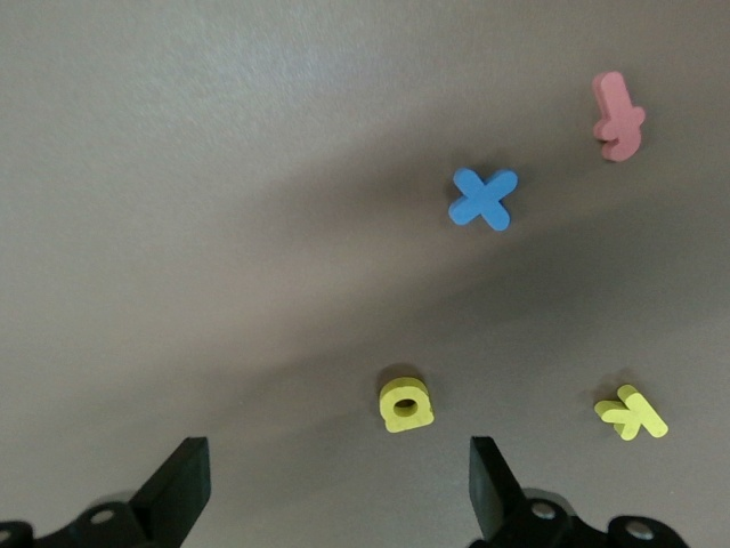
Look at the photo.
[request] In this picture, how far from the camera is the surface at (71, 337)?
[reply] 8.0 inches
[request] Depth order question: does the surface at (607, 454) come after the surface at (688, 140) going away from the camera? True or false?
[reply] true
[request] How much distance lies between the surface at (356, 420) and the surface at (607, 454), point to point?
[reply] 5.3 inches
[request] Work out how far the surface at (546, 481) is from the camera's viewpoint.
[reply] 9.3 inches
[request] Is it the case that the surface at (356, 420) lies farther from the camera than the surface at (648, 106)? True or false?
[reply] true
[request] Looking at this photo, what's the depth of the surface at (590, 484)?
[reply] 9.4 inches
